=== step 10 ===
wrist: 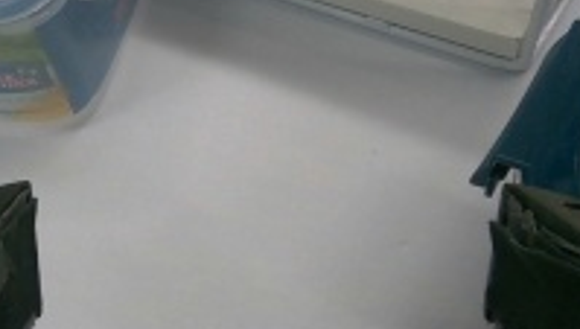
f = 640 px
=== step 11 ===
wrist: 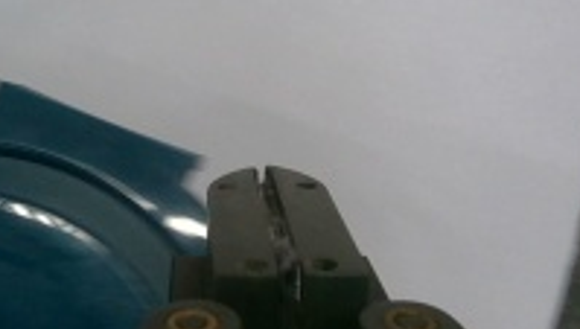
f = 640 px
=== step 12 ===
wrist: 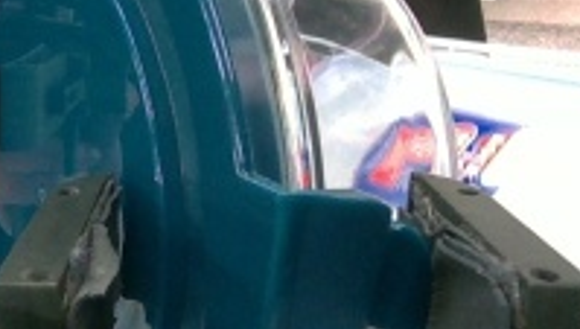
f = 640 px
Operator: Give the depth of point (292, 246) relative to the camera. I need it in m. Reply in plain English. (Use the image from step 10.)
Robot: I'd say 0.211 m.
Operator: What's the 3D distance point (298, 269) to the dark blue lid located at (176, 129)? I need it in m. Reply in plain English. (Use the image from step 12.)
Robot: roughly 0.028 m
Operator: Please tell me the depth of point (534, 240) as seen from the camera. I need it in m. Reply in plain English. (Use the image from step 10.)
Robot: Roughly 0.089 m from the viewpoint.
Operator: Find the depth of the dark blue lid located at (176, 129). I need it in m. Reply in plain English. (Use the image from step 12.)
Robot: Maybe 0.087 m.
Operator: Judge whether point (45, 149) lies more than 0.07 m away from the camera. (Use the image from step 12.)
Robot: yes
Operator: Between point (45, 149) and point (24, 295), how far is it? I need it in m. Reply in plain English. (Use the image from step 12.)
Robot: Around 0.088 m, point to point.
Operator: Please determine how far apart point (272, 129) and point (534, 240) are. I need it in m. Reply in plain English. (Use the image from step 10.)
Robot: It's about 0.161 m.
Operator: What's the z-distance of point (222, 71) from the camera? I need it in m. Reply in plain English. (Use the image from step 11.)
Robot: Estimated at 0.221 m.
